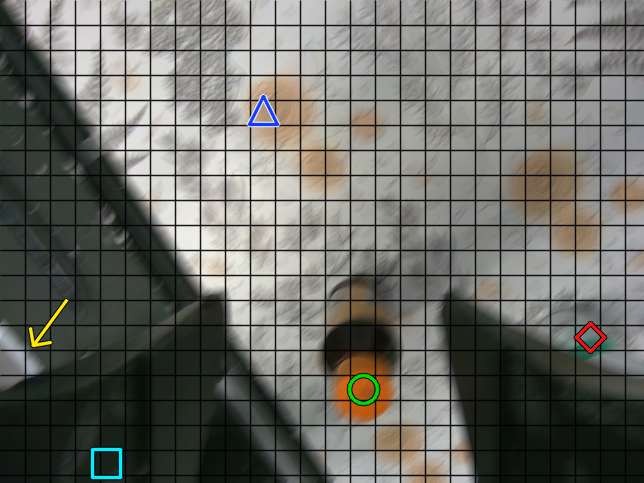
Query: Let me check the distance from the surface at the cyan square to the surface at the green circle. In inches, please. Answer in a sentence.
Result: Measured in 3D, the distance from the surface at the cyan square to the surface at the green circle is 6.0 inches.
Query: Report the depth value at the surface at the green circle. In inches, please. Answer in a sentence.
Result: Relative to the camera, the surface at the green circle sits at a depth of 8.2 inches.
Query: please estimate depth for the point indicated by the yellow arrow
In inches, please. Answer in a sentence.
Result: From the lens, the point indicated by the yellow arrow is about 12.6 inches away.
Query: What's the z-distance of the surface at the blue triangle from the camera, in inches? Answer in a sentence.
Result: The z-distance from the camera to the surface at the blue triangle is 10.5 inches.
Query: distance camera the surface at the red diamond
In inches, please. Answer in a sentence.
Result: The estimated depth of the surface at the red diamond from the camera is 10.1 inches.
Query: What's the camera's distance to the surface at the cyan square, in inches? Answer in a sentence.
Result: The surface at the cyan square appears at a camera distance of 2.8 inches.
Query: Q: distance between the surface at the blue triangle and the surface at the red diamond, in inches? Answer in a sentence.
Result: Between the surface at the blue triangle and the surface at the red diamond, the distance is 9.6 inches.
